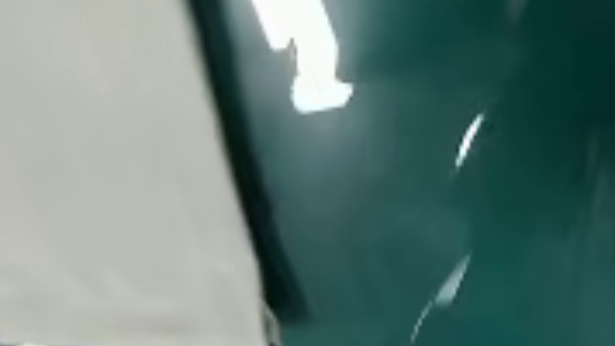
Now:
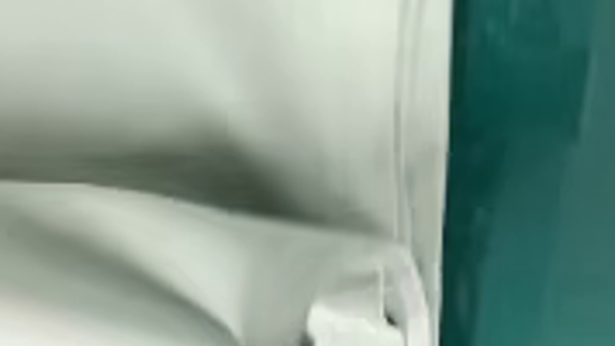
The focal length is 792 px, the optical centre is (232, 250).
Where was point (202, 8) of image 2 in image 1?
out of view
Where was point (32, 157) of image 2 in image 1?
out of view
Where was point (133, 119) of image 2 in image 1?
out of view
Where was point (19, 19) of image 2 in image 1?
out of view
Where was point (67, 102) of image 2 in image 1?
out of view
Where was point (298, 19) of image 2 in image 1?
out of view
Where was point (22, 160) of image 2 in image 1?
out of view
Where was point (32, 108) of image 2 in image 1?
out of view
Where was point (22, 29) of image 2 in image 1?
out of view
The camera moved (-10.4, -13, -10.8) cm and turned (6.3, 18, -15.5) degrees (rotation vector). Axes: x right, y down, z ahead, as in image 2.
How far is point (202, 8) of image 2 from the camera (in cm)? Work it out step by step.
Same point in image 1: out of view, so can't triangulate
Estimated depth ~ 20.6 cm
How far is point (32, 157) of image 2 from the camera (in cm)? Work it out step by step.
Same point in image 1: out of view, so can't triangulate
Estimated depth ~ 22.6 cm
